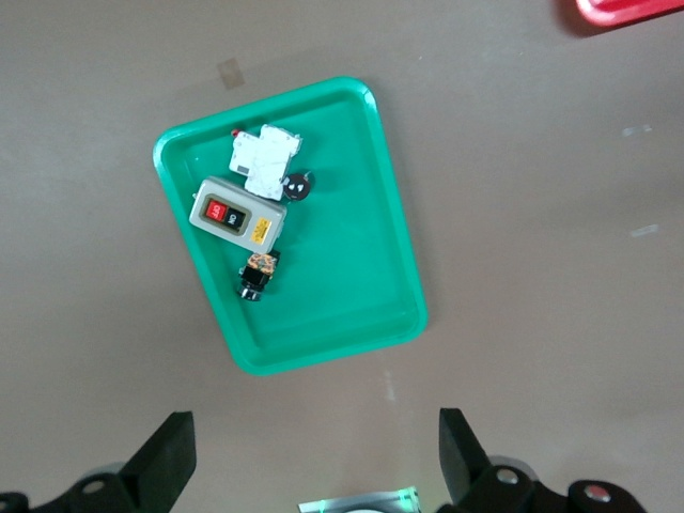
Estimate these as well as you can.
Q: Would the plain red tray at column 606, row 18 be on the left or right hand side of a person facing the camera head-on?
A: left
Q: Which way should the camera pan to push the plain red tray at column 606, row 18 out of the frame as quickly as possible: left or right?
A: left
